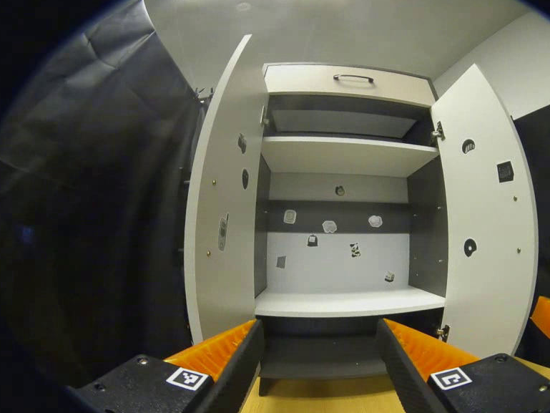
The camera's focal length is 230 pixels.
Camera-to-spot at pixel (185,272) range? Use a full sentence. The picture puts the spot at pixel (185,272) at a depth of 23.7cm.
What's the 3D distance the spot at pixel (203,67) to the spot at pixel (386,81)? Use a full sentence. The distance separating the spot at pixel (203,67) and the spot at pixel (386,81) is roughly 163.4cm.
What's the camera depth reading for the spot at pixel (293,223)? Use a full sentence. The depth of the spot at pixel (293,223) is 76.0cm.
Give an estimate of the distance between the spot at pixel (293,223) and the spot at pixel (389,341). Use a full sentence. The segment joining the spot at pixel (293,223) and the spot at pixel (389,341) has a length of 66.1cm.
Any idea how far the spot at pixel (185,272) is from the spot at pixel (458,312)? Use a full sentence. The distance separating the spot at pixel (185,272) and the spot at pixel (458,312) is roughly 52.5cm.
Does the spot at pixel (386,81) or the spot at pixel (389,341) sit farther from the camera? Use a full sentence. Of the spot at pixel (386,81) and the spot at pixel (389,341), the one farther from the camera is the spot at pixel (386,81).
